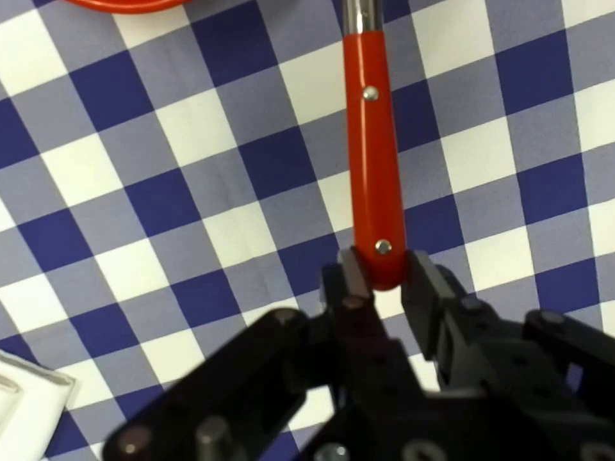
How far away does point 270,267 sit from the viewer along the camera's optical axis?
0.349 metres

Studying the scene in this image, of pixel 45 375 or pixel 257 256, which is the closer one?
pixel 257 256

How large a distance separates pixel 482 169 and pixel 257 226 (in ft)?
0.527

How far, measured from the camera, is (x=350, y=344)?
0.350 feet

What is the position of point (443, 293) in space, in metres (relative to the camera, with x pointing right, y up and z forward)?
(0.039, -0.018, 0.136)

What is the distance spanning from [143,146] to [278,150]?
0.092 m

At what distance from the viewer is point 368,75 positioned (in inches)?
6.46

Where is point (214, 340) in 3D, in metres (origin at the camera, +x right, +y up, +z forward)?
(-0.074, -0.088, 0.371)

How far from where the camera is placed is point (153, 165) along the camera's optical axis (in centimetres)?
32.1

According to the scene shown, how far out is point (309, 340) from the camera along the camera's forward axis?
116mm

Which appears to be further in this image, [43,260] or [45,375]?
[45,375]

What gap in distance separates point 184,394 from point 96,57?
0.896 feet

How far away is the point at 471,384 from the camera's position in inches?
4.24

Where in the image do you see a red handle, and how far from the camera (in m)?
[372,161], 0.163 m

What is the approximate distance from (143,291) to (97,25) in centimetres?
18.6

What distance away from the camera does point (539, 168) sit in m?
0.326

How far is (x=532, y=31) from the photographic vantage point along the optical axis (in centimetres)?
29.5

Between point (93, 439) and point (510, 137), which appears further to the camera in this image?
point (93, 439)
